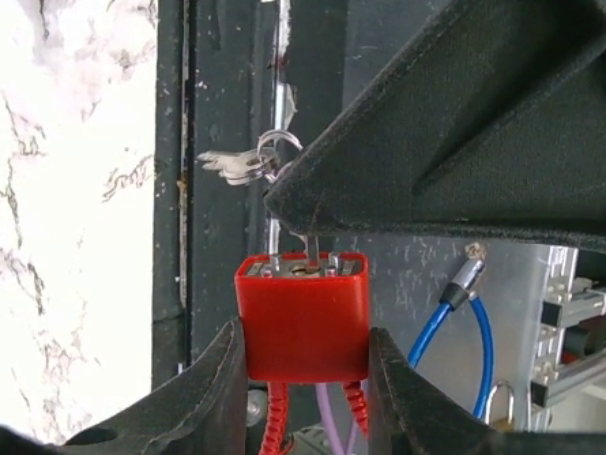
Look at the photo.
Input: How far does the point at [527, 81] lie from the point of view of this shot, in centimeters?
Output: 10.4 cm
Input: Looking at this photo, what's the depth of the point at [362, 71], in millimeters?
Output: 435 mm
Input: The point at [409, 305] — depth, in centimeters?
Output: 51.7 cm
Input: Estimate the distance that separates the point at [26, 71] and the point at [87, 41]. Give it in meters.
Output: 0.037 m
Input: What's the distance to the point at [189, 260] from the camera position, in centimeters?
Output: 37.0 cm
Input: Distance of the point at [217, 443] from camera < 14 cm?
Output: Yes
